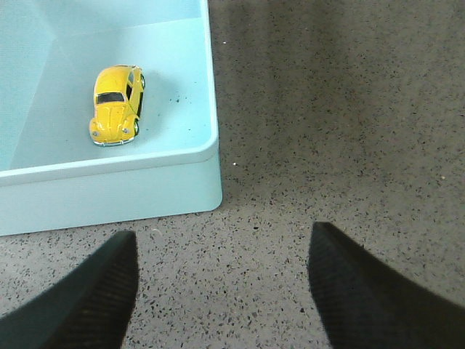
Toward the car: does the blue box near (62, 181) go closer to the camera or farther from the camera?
farther
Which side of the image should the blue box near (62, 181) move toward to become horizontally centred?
right
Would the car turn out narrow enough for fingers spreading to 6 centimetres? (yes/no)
Yes
